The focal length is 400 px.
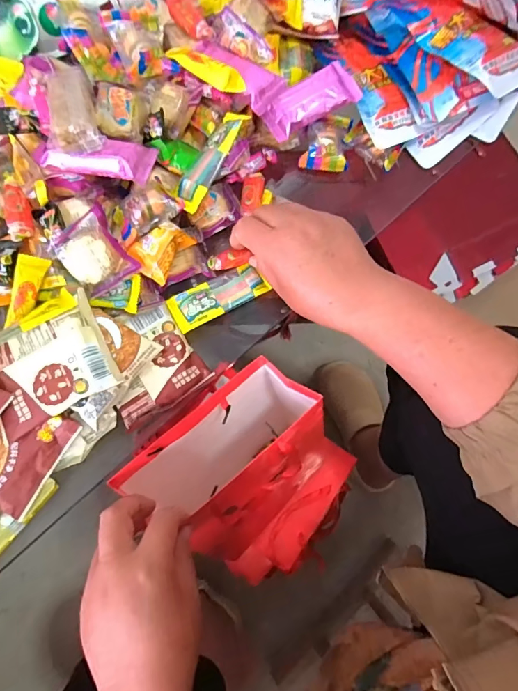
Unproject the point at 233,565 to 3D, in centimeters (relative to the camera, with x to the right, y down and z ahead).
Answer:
(-3.7, 31.6, 57.2)

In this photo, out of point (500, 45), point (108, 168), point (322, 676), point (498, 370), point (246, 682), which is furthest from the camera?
point (246, 682)

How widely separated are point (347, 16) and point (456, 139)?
0.18 meters

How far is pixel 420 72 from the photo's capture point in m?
0.39

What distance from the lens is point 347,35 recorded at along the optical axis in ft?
1.43

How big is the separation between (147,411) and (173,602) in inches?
5.75

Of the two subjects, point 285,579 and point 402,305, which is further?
point 285,579

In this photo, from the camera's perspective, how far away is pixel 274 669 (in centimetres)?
72.4

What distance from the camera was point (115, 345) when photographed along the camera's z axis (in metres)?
0.34

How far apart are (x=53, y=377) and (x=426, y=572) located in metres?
0.39

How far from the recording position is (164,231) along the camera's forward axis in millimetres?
349

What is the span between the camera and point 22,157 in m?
0.34

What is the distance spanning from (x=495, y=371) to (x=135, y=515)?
0.981 feet

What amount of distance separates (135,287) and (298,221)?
0.507 ft

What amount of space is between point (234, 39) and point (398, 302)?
27.4cm

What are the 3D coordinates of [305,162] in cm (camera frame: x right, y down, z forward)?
(4.9, -19.0, 41.4)

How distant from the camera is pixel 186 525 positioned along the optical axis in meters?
0.34

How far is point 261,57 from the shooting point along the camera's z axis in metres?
0.36

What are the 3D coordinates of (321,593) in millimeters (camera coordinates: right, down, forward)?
(119, 474, 761)

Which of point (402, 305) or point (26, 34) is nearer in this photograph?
point (402, 305)

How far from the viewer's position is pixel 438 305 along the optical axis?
12.13 inches

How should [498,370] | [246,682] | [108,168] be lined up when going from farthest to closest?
[246,682], [108,168], [498,370]

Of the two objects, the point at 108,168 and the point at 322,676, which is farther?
the point at 322,676
